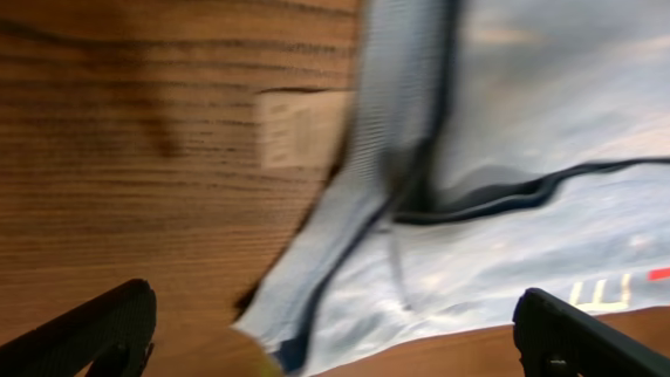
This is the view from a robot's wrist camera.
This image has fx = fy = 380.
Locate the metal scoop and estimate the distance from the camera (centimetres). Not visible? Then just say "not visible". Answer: not visible
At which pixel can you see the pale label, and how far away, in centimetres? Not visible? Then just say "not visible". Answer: (295, 129), 10.8 cm
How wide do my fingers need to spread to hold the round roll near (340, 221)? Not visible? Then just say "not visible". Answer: not visible
